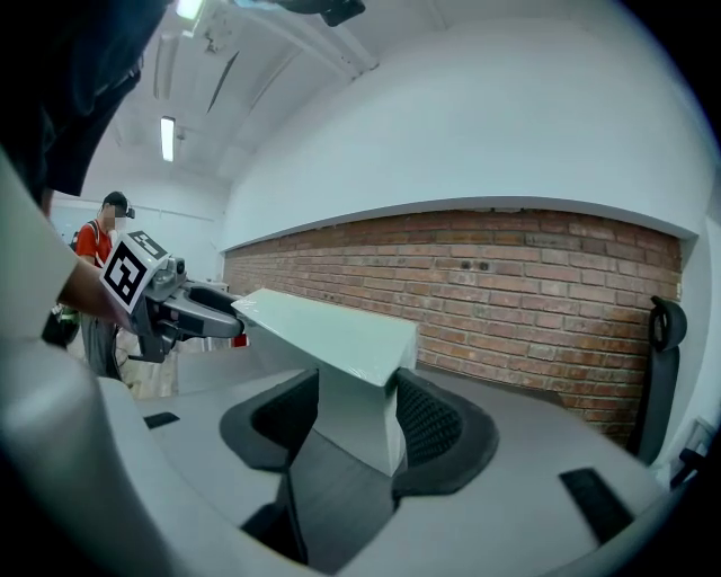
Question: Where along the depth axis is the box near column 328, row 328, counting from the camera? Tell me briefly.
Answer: Around 11.5 cm.

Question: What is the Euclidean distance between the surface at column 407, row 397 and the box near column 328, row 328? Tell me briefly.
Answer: 6.6 cm or so.

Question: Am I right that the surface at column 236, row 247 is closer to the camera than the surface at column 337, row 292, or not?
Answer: No.

